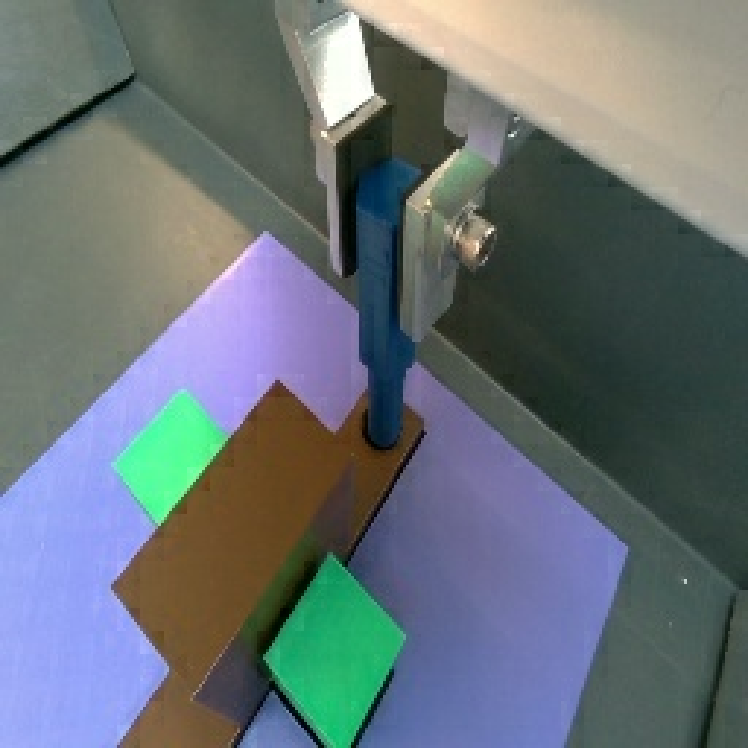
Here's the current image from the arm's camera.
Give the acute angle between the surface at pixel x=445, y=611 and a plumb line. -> 90 deg
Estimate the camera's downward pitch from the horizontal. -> 57 deg
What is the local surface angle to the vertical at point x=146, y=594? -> 88 deg
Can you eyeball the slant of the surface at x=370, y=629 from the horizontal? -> 1 deg
